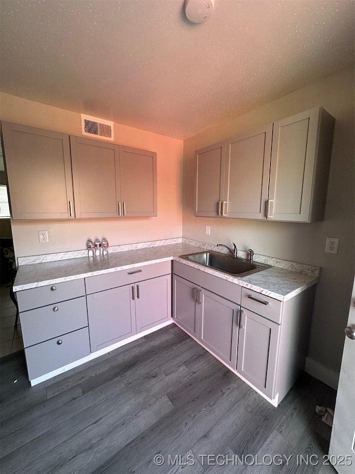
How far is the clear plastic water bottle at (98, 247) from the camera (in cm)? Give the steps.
Opposite edges: (97, 238), (98, 256)
Physical size: about 21.7 cm
Size in pixels = sqrt((98 - 97)^2 + (256 - 238)^2) = 18 px
Focal length: about 190 px
Depth = focal length * physical size / size in pixels = 190 * 21.7 / 18 = 229.1 cm
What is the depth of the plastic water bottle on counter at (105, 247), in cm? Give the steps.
Opposite edges: (104, 237), (105, 254)
Physical size: about 21.1 cm
Size in pixels = sqrt((105 - 104)^2 + (254 - 237)^2) = 17 px
Depth = focal length * physical size / size in pixels = 190 * 21.1 / 17 = 235.8 cm
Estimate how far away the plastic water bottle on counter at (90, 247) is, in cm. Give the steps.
Opposite edges: (89, 238), (91, 257)
Physical size: about 22.4 cm
Size in pixels = sqrt((91 - 89)^2 + (257 - 238)^2) = 19 px
Depth = focal length * physical size / size in pixels = 190 * 22.4 / 19 = 224.0 cm
